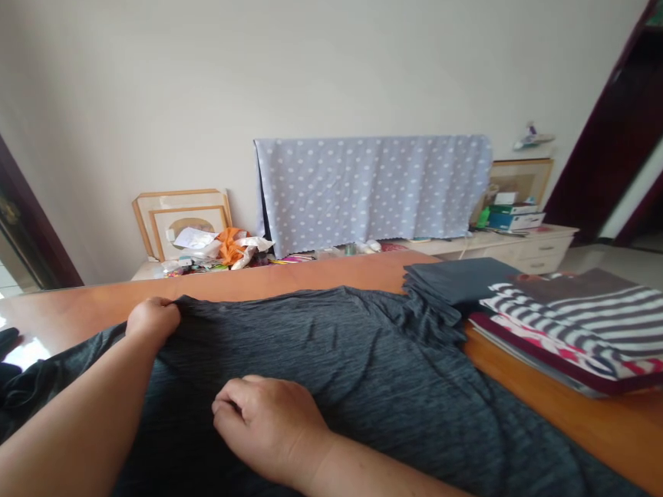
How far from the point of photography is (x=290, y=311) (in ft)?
1.575

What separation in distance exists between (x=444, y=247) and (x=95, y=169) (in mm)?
1951

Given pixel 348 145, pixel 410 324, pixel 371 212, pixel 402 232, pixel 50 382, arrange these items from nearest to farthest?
pixel 50 382 < pixel 410 324 < pixel 348 145 < pixel 371 212 < pixel 402 232

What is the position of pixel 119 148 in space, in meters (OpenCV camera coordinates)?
(-1.002, -0.644, 0.960)

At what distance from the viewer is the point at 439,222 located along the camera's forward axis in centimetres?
171.8

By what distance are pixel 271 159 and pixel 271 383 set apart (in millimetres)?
1056

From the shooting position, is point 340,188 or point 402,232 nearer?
point 340,188

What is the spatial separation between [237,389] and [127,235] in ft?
4.454

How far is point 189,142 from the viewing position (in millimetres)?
1059

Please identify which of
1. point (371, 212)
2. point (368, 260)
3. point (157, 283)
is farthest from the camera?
point (371, 212)

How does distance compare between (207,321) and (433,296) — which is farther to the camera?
(433,296)

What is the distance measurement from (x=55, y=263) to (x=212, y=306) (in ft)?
3.593

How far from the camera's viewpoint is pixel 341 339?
1.384ft

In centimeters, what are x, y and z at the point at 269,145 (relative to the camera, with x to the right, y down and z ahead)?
(-26.2, -57.9, 99.5)

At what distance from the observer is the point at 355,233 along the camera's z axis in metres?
1.455

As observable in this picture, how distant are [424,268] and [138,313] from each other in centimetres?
55.7

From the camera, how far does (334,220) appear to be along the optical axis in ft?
4.505

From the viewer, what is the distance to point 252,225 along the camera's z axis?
50.90 inches

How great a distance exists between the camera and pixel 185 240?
1.176m

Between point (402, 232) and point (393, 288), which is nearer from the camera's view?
point (393, 288)

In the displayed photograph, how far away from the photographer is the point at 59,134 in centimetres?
81.6

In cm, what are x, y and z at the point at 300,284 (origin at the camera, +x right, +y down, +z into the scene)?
(-7.9, 11.9, 60.1)

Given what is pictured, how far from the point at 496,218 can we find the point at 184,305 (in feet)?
7.437
